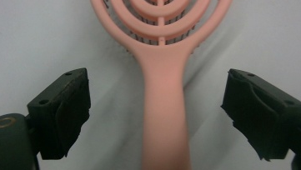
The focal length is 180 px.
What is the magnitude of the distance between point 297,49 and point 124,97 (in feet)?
0.401

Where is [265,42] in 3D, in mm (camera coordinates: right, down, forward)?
(79, -29, 126)

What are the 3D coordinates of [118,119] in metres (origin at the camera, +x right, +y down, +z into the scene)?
(-0.021, 0.023, 0.118)

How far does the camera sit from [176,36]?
9.1cm

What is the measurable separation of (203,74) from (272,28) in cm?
5.8

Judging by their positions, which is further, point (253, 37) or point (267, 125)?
point (253, 37)

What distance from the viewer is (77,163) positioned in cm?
11.4

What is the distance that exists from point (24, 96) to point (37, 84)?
0.011 metres

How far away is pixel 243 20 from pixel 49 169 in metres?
0.164

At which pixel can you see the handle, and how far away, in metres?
(164, 112), 0.082 metres

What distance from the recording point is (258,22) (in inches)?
5.02

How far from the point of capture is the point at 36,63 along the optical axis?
0.392ft

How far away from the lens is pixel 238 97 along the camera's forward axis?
8.8cm

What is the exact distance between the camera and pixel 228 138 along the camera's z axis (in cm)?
11.8

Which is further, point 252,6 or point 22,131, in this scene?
point 252,6

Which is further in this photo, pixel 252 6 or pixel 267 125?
pixel 252 6

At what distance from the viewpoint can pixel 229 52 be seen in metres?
0.125

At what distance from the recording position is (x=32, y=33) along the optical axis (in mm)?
122
